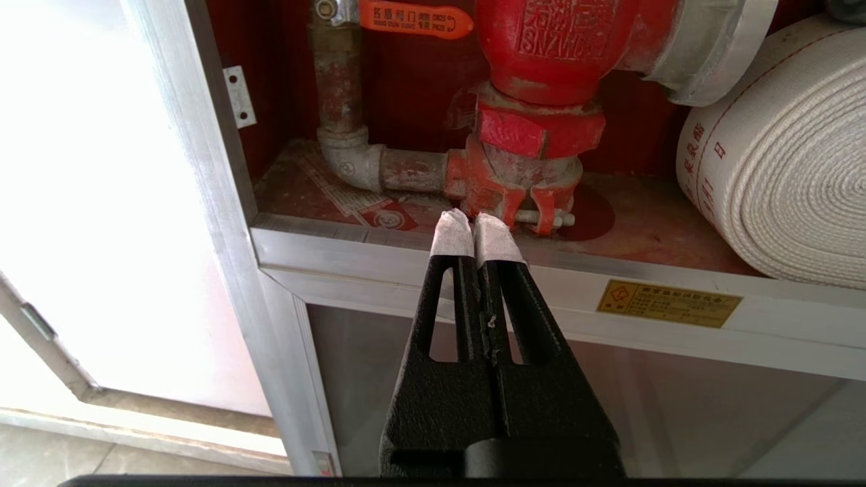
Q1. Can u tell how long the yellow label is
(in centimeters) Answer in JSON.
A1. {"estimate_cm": 9.2}

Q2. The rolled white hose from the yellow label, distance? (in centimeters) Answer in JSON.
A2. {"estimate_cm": 11.7}

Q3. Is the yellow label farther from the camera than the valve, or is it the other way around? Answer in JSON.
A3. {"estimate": "yellow label"}

